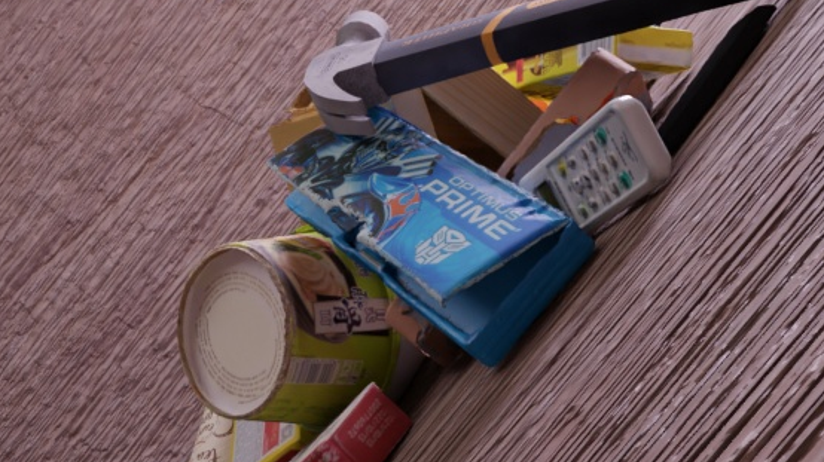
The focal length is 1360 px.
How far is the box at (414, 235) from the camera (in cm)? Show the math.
Edges: (311, 130), (540, 314)
Real span ~ 17.5 cm
Apparent span = sqrt((540 - 311)**2 + (314 - 130)**2) = 294 px
Distance = focal length * real span / apparent span = 1360 * 17.5 / 294 = 81.0 cm
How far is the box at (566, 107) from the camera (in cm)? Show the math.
Edges: (635, 71), (403, 330)
Real span ~ 22.7 cm
Apparent span = sqrt((635 - 403)**2 + (330 - 71)**2) = 348 px
Distance = focal length * real span / apparent span = 1360 * 22.7 / 348 = 88.7 cm
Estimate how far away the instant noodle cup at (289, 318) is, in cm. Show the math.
Edges: (178, 338), (401, 338)
Real span ~ 15.2 cm
Apparent span = 401 - 178 = 223 px
Distance = focal length * real span / apparent span = 1360 * 15.2 / 223 = 92.7 cm
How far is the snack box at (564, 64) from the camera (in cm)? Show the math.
Edges: (505, 82), (695, 44)
Real span ~ 13.1 cm
Apparent span = sqrt((695 - 505)**2 + (82 - 44)**2) = 194 px
Distance = focal length * real span / apparent span = 1360 * 13.1 / 194 = 91.8 cm
